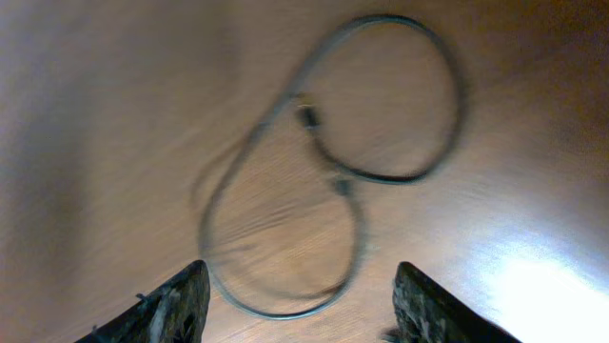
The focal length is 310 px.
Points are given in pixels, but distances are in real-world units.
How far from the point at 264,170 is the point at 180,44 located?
0.521ft

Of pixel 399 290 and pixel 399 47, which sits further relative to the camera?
pixel 399 47

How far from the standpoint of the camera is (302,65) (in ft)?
0.970

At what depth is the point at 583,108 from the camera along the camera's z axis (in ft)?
0.816

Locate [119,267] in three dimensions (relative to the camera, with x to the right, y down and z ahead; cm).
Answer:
(-21.9, 11.6, 36.8)

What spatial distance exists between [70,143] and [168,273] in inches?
7.70

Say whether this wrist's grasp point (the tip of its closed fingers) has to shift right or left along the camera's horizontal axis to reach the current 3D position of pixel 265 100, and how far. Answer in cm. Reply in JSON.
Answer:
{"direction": "left", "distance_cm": 3.7}

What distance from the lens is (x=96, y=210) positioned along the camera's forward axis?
368 millimetres

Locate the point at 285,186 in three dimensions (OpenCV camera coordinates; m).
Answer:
(-0.016, 0.016, 0.312)

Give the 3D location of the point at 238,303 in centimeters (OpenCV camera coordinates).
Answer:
(-7.0, 14.6, 33.7)

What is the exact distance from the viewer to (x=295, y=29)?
294mm

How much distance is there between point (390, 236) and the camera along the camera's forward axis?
0.962 feet

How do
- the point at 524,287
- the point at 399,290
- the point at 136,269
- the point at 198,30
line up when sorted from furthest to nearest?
the point at 136,269 → the point at 198,30 → the point at 524,287 → the point at 399,290

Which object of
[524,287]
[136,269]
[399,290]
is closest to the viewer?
[399,290]

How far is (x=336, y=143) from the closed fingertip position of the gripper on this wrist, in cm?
21.3

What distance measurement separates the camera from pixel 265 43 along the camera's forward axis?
30.2 cm

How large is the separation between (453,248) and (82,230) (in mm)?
418

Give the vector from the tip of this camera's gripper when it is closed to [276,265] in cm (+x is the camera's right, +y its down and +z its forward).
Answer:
(-2.7, 6.4, 22.8)

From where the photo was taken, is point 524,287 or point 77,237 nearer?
point 524,287

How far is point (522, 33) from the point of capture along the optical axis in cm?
25.3

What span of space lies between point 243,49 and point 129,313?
11.35 inches

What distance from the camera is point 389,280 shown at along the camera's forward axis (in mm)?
298

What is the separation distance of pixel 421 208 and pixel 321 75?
6.09 inches

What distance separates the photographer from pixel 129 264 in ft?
1.195

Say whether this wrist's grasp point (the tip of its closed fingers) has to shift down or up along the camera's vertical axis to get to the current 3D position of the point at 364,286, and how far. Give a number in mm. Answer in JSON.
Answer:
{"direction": "down", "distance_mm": 79}

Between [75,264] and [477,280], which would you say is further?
[75,264]

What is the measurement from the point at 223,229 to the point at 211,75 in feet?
0.529
